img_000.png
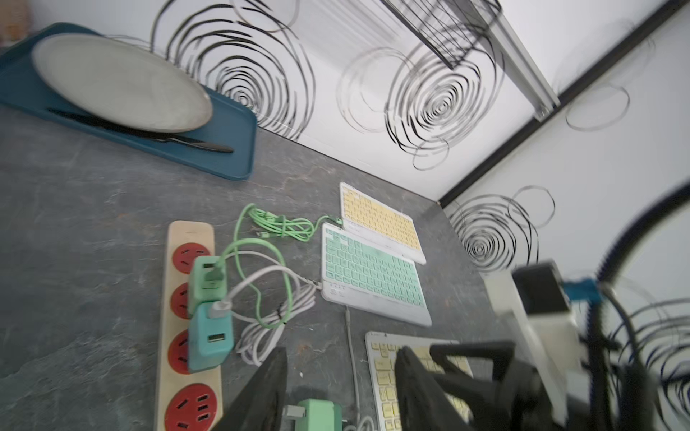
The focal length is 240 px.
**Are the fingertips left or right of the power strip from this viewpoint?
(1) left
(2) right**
2

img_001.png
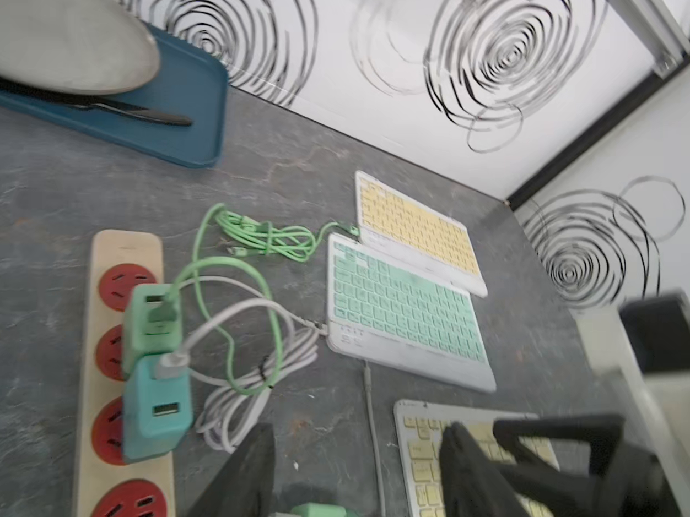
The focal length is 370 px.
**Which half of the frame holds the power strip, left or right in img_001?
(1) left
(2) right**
1

